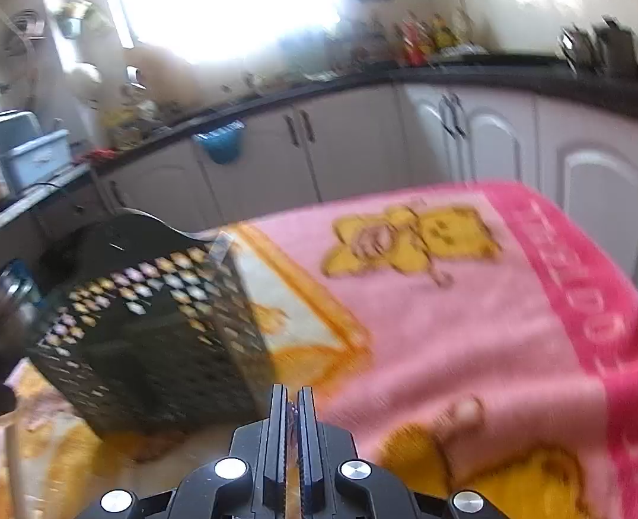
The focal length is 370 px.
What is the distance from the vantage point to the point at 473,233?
41.2cm

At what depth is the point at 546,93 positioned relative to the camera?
0.553m

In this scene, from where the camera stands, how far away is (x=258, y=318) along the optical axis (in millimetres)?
359

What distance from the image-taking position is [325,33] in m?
1.659

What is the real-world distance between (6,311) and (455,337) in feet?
3.135

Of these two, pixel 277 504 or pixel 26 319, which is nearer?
pixel 277 504

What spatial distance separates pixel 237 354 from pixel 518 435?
0.183 metres

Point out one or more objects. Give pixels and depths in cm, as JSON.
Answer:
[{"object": "pale stick", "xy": [19, 481], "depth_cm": 21.1}]

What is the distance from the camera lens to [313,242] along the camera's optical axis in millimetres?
484

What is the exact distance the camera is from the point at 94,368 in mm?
215

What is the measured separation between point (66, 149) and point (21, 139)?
224 millimetres

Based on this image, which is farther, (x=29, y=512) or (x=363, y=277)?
(x=363, y=277)

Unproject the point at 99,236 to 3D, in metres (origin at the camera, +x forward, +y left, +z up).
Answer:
(0.245, 0.168, 0.023)

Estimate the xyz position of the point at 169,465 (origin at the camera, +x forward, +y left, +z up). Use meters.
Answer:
(0.220, 0.110, -0.150)

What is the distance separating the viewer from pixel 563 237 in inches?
13.96

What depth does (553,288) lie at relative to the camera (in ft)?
0.961

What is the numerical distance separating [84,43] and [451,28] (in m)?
1.869

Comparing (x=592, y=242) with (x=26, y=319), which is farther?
(x=26, y=319)
